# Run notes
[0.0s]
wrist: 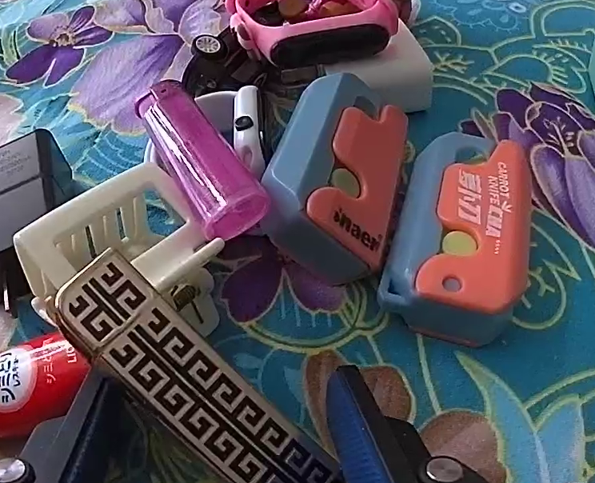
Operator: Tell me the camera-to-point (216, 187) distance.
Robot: 5.2 inches
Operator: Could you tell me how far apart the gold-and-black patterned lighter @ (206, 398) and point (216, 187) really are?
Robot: 2.3 inches
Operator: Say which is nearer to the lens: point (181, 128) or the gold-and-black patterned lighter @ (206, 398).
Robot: the gold-and-black patterned lighter @ (206, 398)
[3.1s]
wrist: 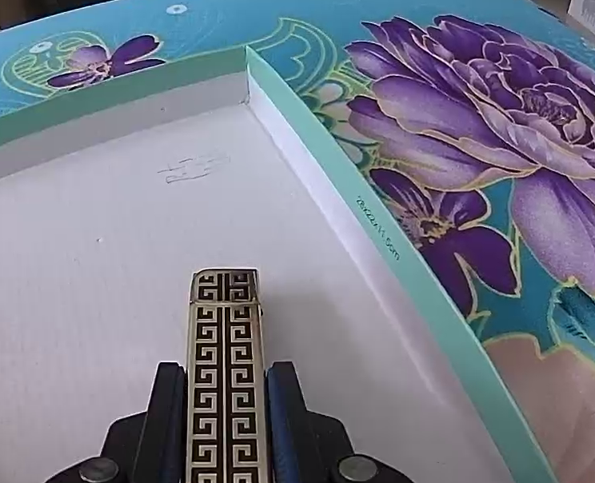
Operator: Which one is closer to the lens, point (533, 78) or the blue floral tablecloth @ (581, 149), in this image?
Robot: the blue floral tablecloth @ (581, 149)
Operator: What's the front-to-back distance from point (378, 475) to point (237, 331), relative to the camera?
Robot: 1.8 inches
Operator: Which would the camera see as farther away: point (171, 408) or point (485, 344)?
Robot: point (485, 344)
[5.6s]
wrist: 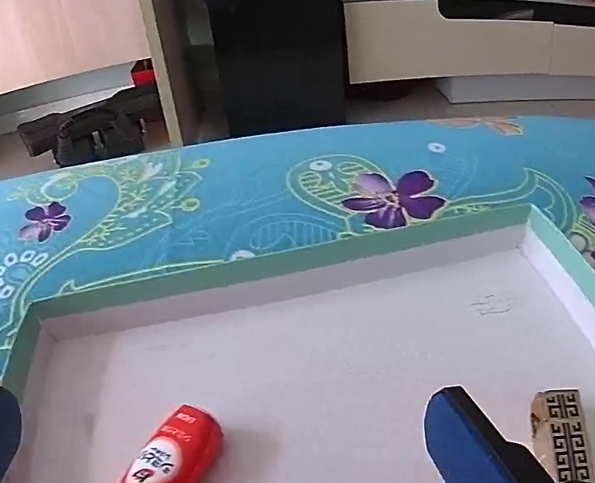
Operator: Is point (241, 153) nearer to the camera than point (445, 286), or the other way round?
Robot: point (445, 286)
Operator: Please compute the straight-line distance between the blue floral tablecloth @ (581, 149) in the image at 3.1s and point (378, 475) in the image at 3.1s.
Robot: 8.4 inches
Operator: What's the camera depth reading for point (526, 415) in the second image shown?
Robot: 5.5 inches
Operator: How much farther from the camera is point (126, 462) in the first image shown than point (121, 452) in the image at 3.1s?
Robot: 1.3 inches
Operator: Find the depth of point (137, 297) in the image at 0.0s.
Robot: 4.1 inches
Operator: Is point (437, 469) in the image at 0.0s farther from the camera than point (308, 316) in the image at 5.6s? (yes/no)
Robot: no
